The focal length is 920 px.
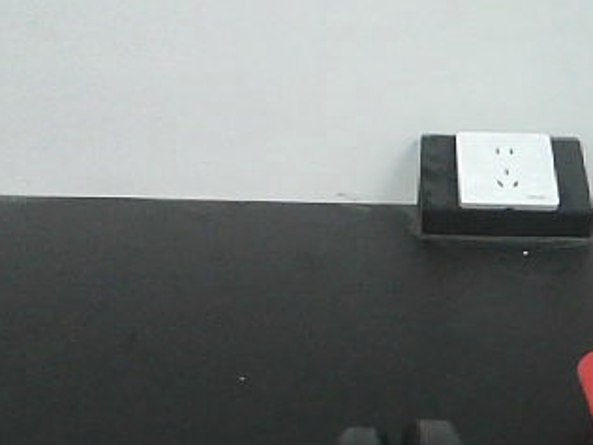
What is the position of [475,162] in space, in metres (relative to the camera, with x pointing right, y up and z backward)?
(0.158, 0.053, -0.806)

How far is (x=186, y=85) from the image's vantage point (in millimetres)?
855

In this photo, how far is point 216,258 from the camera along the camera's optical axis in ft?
2.42

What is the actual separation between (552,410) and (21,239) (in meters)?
0.47

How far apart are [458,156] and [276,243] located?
18.1cm

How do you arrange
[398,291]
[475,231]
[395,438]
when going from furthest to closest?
[475,231] > [398,291] > [395,438]

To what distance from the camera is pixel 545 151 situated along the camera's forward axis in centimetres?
81.3

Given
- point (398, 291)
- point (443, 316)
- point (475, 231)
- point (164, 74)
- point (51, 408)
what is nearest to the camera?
point (51, 408)

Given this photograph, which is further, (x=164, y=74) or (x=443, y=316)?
(x=164, y=74)

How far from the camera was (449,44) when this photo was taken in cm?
82.2

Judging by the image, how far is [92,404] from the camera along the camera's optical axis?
1.723 feet

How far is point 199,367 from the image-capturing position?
565 millimetres

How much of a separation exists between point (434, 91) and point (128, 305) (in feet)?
1.14

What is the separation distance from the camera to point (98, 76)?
85.9 centimetres

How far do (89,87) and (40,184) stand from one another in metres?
0.11

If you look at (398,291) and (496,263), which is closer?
(398,291)

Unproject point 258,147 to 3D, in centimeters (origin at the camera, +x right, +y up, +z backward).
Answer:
(-3.4, 6.9, -86.7)

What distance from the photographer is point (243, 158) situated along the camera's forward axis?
87.2 cm

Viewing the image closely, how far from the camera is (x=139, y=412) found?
1.695 ft

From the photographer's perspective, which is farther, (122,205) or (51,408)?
(122,205)

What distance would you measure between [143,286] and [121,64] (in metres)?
0.25

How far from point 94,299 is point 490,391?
294mm

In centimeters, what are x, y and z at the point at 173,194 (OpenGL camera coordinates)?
(-11.3, 2.6, -88.9)
